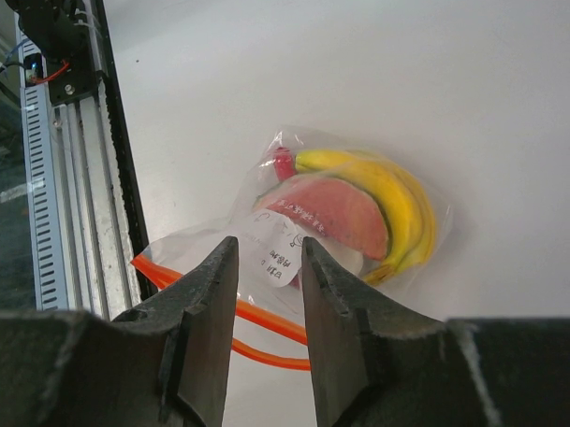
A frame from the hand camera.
### With the camera at the origin and axes x forward, y left, z up, what are the coordinates of the banana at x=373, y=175 in millimeters?
(367, -101, 27)

### Roughly where is the red slice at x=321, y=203 relative to the camera, in millimeters? Use x forward, y left, z up for the axes and give x, y, z.
(381, -50, -1)

### Find the orange zip strip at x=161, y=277 in the camera frame (x forward, y left, z up) and report its coordinates in millimeters.
(303, 93, -62)

